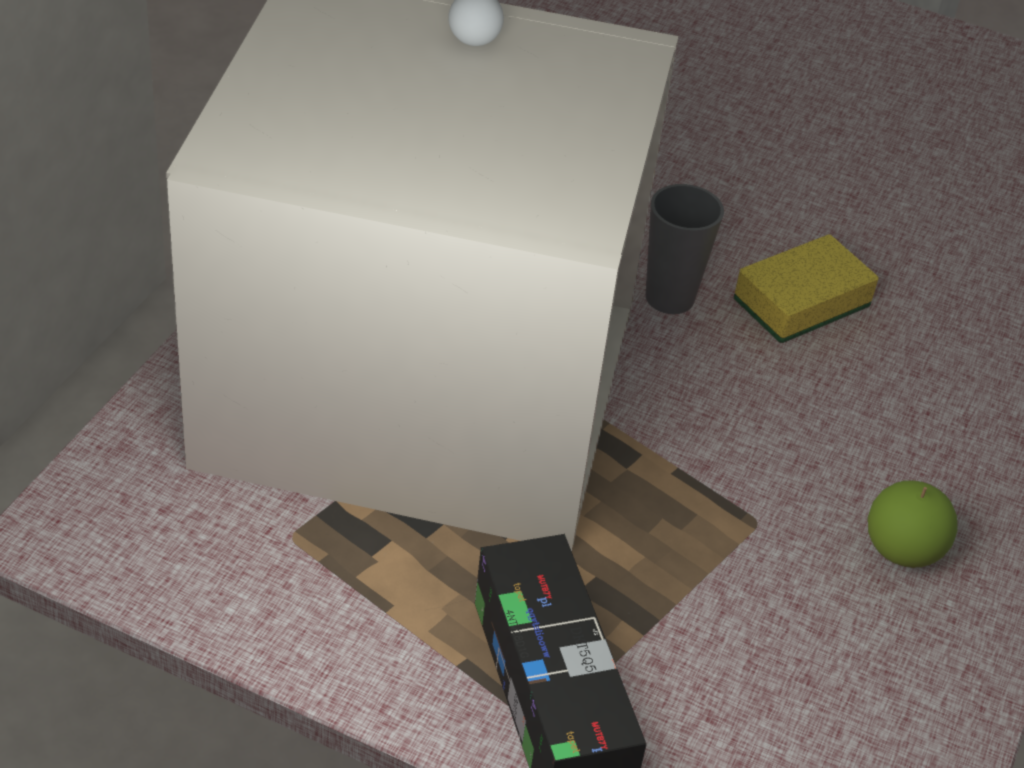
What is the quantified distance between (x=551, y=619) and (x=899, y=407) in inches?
17.75

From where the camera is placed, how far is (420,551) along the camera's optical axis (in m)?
1.402

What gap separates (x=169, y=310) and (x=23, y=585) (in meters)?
1.591

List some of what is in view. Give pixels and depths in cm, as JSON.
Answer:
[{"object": "cup", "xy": [680, 245], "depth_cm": 156.3}, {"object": "sponge", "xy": [805, 288], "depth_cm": 161.4}]

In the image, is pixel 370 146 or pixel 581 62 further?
pixel 581 62

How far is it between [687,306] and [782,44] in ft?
1.562

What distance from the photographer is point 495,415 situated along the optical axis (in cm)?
132.8

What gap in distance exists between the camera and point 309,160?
1.268 meters

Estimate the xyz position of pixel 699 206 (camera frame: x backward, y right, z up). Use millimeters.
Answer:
(-1600, 169, 160)

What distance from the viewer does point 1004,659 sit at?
1.374 meters

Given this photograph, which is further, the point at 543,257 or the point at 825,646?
the point at 825,646

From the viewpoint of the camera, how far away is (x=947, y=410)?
156.8 centimetres

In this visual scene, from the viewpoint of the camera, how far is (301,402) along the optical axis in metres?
1.362

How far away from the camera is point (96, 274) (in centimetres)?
273.5

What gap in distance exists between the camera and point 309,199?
1.235 meters

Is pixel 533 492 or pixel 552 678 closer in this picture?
pixel 552 678

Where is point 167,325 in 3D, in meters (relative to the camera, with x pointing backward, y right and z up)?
(-2.878, -0.557, 0.095)

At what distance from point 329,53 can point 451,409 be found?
290mm
